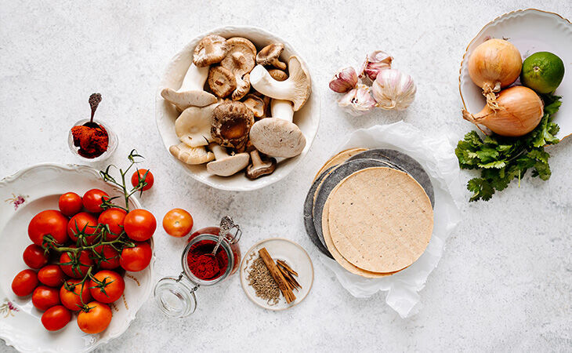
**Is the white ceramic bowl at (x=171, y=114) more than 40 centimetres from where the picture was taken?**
yes

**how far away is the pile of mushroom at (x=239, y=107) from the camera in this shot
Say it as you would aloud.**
sixty-five centimetres

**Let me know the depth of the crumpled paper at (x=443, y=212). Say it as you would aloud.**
seventy-five centimetres

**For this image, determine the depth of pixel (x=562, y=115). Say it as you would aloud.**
seventy-five centimetres

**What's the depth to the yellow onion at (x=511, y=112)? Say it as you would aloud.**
seventy-one centimetres

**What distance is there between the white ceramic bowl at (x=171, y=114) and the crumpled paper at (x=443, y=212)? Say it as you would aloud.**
thirty-nine centimetres

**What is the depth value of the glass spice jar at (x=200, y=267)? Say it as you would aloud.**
sixty-nine centimetres

